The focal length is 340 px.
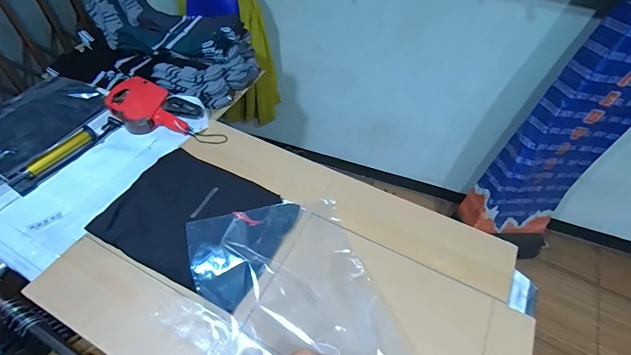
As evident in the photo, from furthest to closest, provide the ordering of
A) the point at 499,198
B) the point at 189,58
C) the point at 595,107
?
the point at 499,198
the point at 595,107
the point at 189,58

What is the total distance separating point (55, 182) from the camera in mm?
720

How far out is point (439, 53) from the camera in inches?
63.13

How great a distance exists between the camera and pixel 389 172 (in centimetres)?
200.6

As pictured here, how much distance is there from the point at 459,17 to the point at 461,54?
0.166 m

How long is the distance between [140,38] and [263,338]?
107.1cm

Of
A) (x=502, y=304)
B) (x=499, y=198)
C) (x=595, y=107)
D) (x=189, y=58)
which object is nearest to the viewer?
(x=502, y=304)

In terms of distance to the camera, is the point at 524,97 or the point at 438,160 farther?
the point at 438,160

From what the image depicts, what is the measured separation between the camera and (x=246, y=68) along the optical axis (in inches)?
44.85

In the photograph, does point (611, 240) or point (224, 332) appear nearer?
point (224, 332)

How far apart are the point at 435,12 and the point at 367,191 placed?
3.723 feet

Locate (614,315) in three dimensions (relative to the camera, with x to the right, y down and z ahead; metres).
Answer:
(1.428, 0.658, 1.640)

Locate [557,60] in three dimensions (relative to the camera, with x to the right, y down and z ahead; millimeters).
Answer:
(988, -479, 1402)

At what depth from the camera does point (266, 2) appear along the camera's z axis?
1.720 metres

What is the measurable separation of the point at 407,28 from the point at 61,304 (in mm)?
1601

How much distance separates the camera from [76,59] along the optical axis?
3.625 feet

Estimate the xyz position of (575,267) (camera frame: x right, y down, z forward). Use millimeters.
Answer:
(1314, 455, 1738)

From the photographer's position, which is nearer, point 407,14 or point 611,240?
point 407,14

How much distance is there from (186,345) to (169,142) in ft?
1.527

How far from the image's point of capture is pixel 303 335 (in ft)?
1.723

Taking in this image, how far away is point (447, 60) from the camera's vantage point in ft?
5.250

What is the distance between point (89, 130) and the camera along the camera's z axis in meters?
0.788

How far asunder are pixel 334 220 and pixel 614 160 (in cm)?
164.4
